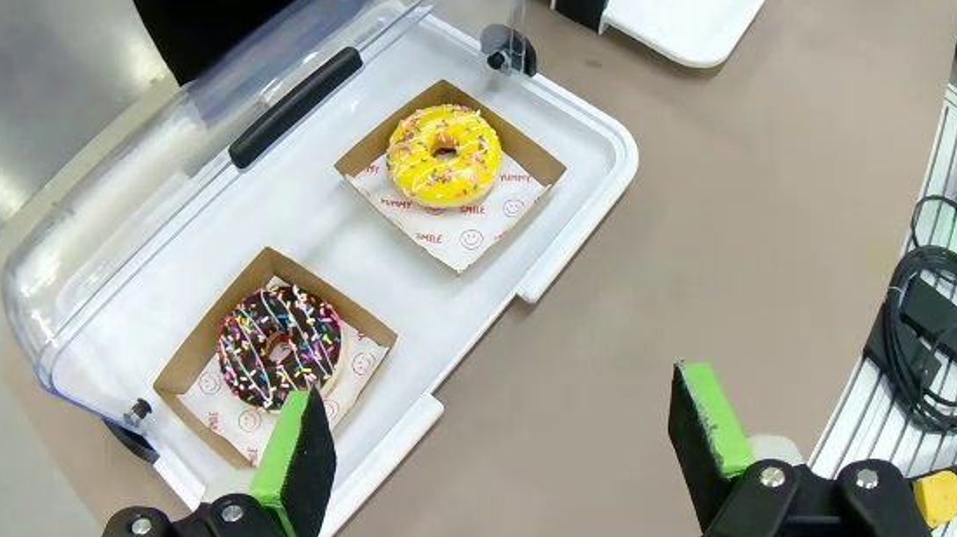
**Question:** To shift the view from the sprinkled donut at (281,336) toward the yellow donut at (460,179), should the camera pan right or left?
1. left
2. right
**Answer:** 2

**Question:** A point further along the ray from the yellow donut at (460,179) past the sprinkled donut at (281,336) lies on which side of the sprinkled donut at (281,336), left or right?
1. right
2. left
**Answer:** 2

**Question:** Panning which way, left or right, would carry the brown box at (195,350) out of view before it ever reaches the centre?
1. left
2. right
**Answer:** 2

